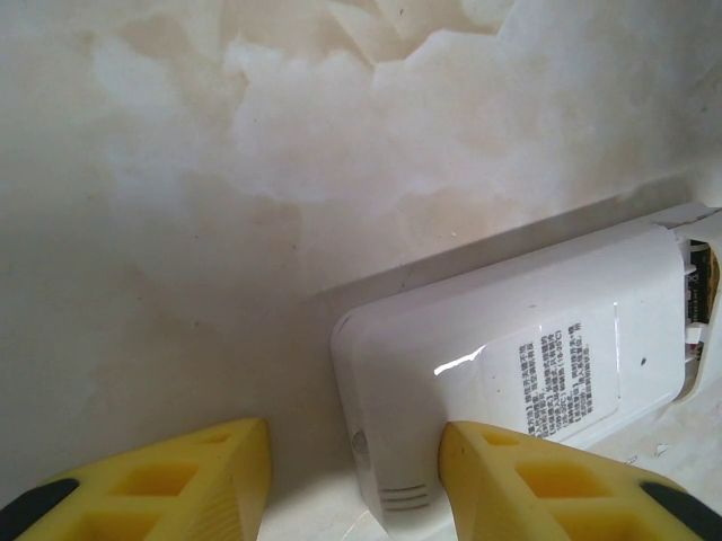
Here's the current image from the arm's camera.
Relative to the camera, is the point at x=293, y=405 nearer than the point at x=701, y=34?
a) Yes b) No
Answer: a
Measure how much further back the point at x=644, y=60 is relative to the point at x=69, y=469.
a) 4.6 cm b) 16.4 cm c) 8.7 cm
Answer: a
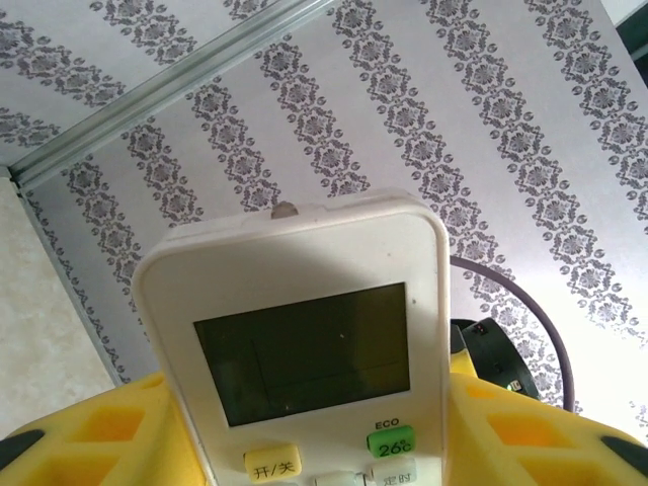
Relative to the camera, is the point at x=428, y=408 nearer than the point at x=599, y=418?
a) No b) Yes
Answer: b
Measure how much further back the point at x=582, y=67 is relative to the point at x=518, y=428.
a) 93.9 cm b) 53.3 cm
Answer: b
